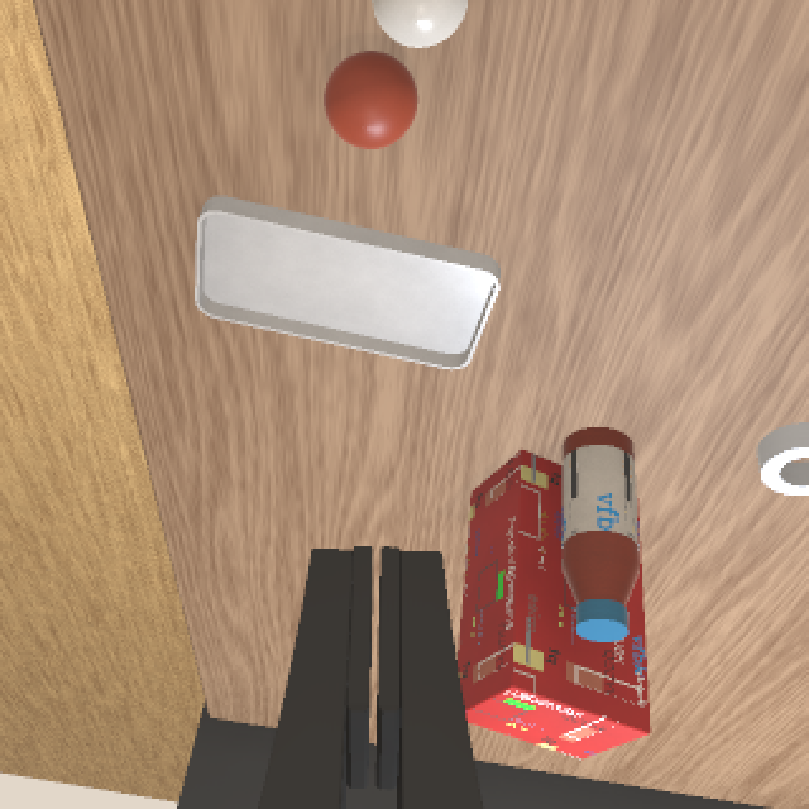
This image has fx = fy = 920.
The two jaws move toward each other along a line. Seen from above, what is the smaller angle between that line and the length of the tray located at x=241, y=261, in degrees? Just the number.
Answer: 9
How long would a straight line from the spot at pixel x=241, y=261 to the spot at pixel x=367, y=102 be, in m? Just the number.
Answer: 0.163
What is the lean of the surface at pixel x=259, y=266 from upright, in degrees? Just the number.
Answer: 90
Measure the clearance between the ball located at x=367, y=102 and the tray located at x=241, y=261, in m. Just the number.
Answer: 0.072
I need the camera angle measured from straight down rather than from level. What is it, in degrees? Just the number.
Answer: 52
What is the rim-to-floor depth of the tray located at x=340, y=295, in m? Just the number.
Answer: 0.011
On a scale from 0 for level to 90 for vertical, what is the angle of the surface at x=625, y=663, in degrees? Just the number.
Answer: 90
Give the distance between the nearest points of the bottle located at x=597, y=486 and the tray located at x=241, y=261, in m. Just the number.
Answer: 0.104
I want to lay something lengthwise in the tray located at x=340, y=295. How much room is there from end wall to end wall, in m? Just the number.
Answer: 0.165
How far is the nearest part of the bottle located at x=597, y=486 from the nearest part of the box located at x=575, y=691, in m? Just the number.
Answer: 0.007
